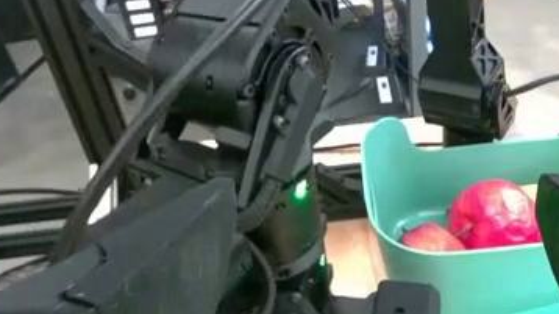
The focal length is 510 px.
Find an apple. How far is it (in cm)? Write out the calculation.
Location: (427, 238)
Edge pixels: (402, 237), (456, 237)
Size in the image = 456 - 402 = 54 px
Actual size ≈ 4.6 cm
Distance = focal length · actual size / size in the image = 510 · 4.6 / 54 = 43.4 cm
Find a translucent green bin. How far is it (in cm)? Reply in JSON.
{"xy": [494, 283], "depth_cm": 34.9}
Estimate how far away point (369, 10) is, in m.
2.767
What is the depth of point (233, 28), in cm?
20.4
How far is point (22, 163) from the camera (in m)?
2.225
